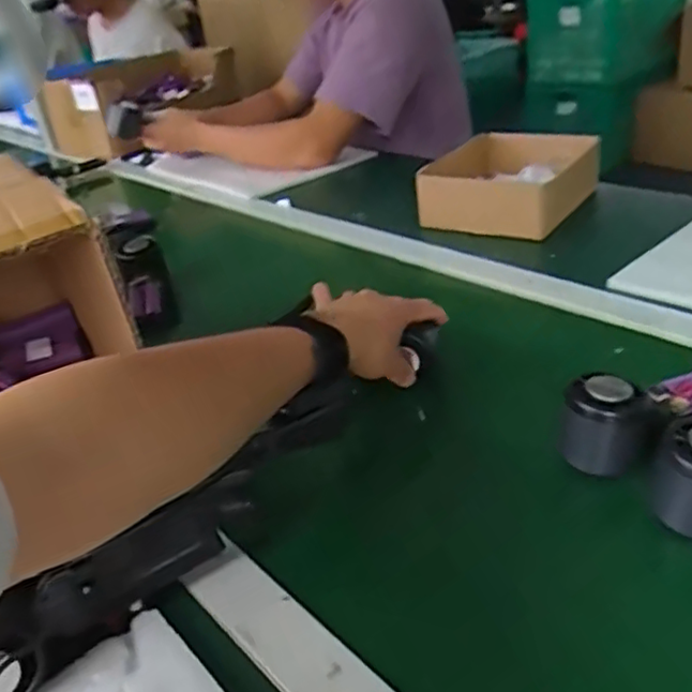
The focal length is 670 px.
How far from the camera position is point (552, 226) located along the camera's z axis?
848 millimetres

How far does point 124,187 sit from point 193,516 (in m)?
1.101

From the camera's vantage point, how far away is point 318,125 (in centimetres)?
121.2

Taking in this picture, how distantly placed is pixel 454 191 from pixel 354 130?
41.9 cm

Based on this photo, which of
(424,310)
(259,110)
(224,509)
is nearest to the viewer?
(224,509)

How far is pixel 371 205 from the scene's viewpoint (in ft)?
4.139

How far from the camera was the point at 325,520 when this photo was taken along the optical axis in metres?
0.507

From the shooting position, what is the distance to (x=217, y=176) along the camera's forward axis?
123.0 centimetres

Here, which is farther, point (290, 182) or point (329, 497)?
point (290, 182)

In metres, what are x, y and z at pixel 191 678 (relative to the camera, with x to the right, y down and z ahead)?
(-0.083, 0.178, 0.361)

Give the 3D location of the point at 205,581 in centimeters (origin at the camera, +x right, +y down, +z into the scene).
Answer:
(-9.1, 15.1, 43.3)

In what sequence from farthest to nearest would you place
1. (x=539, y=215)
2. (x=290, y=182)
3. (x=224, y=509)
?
(x=290, y=182) > (x=539, y=215) > (x=224, y=509)

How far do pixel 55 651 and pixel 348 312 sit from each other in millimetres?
289

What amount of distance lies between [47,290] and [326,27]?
1.101 m

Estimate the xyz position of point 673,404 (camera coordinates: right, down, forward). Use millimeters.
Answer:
(232, 41, 478)

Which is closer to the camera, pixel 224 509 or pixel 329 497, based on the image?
pixel 224 509

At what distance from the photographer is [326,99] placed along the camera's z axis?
47.56 inches

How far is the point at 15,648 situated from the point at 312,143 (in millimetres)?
1022

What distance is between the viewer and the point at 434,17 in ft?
3.807

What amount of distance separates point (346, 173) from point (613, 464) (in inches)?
33.99

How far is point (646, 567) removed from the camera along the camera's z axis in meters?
0.418

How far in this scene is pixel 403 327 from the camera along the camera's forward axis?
0.530 meters

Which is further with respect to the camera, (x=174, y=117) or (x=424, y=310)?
(x=174, y=117)
